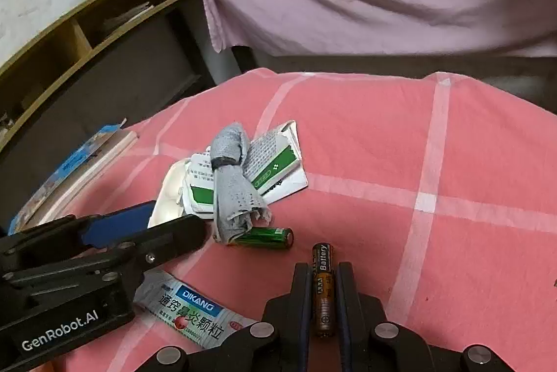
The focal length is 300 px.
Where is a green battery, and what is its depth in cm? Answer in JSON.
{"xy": [265, 237], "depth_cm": 13.5}
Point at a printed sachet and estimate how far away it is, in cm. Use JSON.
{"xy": [194, 310], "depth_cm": 11.8}
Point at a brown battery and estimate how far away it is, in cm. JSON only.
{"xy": [322, 298], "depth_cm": 10.8}
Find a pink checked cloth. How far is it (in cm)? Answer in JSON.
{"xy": [492, 159], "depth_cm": 13.3}
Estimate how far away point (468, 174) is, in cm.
13.3
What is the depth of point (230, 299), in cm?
12.3
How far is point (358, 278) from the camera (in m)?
0.118
